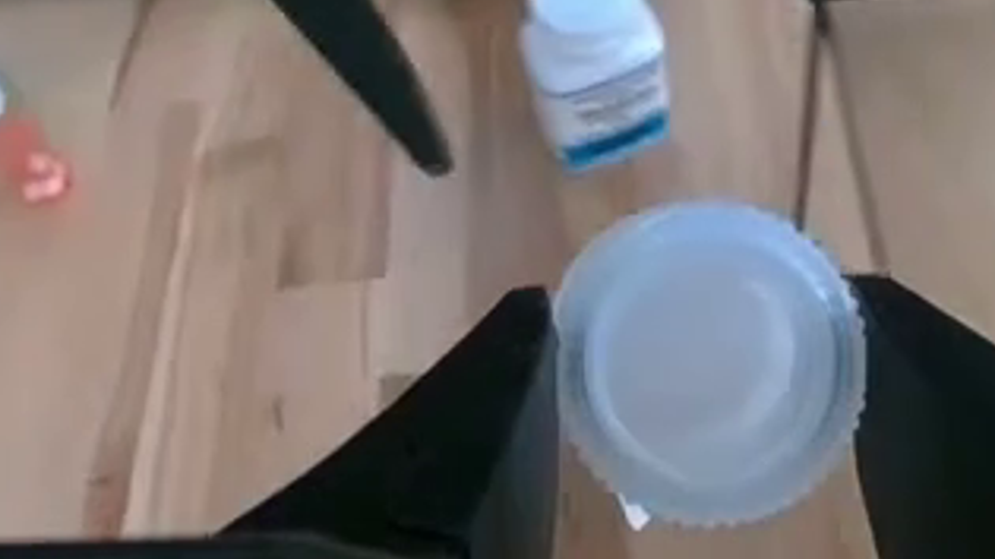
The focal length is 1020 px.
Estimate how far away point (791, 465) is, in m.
0.10
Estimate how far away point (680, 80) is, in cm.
42.2
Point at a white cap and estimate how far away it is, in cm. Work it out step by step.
Pixel: (702, 311)
Edge pixels: (710, 203), (710, 522)
Size in the image = 522 − 203 = 319 px
Physical size ≈ 3.0 cm
Depth = focal length × physical size ÷ size in the image = 1020 × 3.0 ÷ 319 = 9.6 cm
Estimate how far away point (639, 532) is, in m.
0.33
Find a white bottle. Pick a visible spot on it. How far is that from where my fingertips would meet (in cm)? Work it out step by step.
Where the fingertips would meet: pixel (705, 328), depth ≈ 10.9 cm
White bottle: pixel (592, 39), depth ≈ 34.7 cm
Ahead = object depth − fingertip depth = 34.7 − 10.9 = 23.8 cm
Right of the fingertips ≈ -1.5 cm
Down from the fingertips ≈ -5.7 cm
Total distance = √(ahead² + right² + down²) = √(23.8² + (-1.5)² + (-5.7)²) = 24.5 cm
